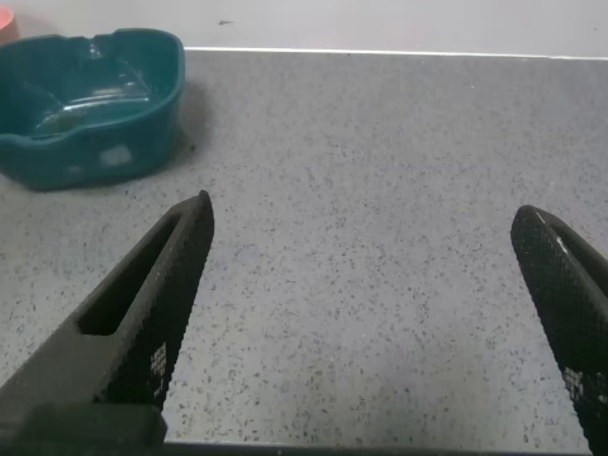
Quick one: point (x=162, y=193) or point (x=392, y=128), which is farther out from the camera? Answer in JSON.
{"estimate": "point (x=392, y=128)"}
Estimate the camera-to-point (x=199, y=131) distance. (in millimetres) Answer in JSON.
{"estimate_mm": 474}
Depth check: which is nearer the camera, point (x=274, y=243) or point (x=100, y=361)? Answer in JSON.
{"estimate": "point (x=100, y=361)"}
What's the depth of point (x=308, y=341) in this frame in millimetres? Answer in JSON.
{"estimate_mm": 286}
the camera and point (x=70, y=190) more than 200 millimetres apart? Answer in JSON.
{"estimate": true}
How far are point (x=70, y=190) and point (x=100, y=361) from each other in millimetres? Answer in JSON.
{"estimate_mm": 392}
